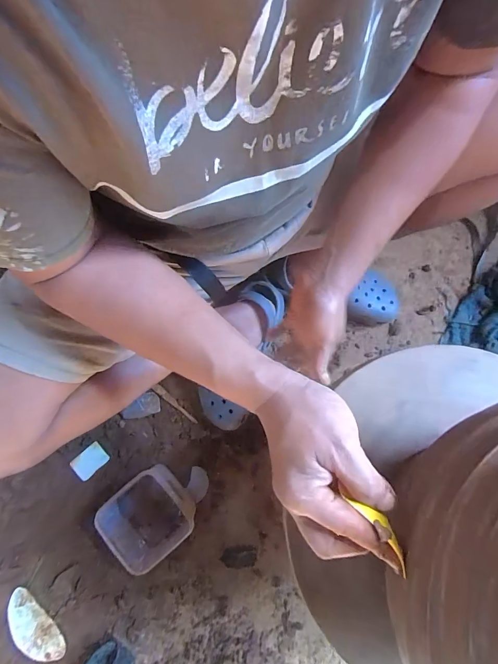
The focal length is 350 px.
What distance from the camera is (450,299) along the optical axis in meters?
0.733

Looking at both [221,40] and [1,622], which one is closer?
[221,40]

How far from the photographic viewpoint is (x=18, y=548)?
633mm

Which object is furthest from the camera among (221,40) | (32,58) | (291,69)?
(291,69)

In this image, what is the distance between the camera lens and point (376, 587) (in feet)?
1.240

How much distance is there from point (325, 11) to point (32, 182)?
0.603 ft

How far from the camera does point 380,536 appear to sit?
241 millimetres

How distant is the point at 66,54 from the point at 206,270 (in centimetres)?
28.3

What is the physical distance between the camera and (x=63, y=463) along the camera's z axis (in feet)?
2.164

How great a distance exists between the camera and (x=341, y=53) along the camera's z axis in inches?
7.81

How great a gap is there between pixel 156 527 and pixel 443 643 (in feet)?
1.954

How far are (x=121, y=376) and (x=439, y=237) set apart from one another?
2.330 feet

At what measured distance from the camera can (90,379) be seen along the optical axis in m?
0.426

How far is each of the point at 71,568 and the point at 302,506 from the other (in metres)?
0.630

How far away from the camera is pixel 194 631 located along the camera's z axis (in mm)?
620

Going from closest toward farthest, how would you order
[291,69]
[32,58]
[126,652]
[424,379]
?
[32,58] → [291,69] → [424,379] → [126,652]

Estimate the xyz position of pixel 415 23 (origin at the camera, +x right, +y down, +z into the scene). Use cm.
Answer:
(10.1, -18.6, 20.9)

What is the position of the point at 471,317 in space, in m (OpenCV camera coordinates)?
(0.459, -0.030, 0.714)

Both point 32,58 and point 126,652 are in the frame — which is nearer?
point 32,58

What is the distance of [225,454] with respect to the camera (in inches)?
26.99

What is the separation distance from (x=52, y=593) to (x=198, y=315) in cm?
66.5

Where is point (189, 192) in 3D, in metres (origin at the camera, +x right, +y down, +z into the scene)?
(-0.044, -0.104, 0.257)
